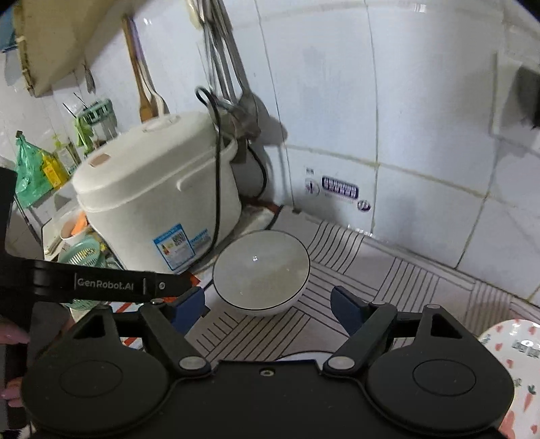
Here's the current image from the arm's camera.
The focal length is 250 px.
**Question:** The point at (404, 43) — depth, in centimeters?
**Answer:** 17.1 centimeters

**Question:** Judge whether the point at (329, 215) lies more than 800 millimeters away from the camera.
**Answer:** No

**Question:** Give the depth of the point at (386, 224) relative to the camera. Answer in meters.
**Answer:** 0.343 meters

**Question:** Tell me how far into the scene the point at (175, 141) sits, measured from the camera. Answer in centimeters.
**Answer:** 28.9 centimeters

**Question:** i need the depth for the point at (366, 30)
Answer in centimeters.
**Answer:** 18.6 centimeters

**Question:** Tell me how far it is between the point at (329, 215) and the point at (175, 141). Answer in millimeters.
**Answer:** 268 millimeters

